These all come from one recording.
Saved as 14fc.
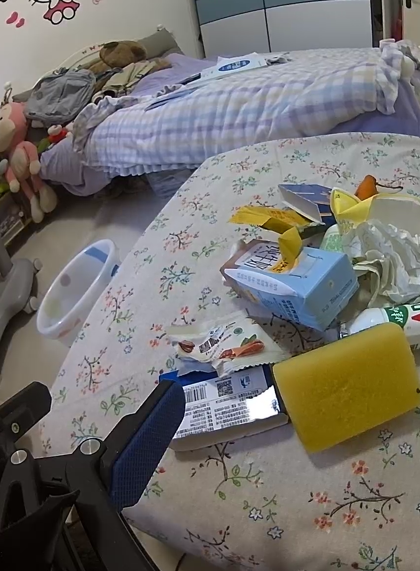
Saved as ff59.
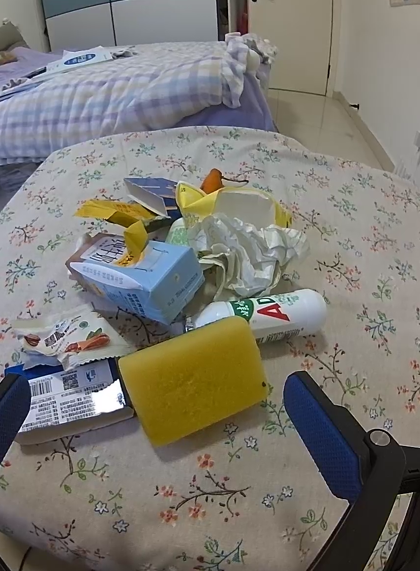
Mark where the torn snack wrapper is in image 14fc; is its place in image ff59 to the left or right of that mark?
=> Left.
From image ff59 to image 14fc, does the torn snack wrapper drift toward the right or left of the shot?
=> Right.
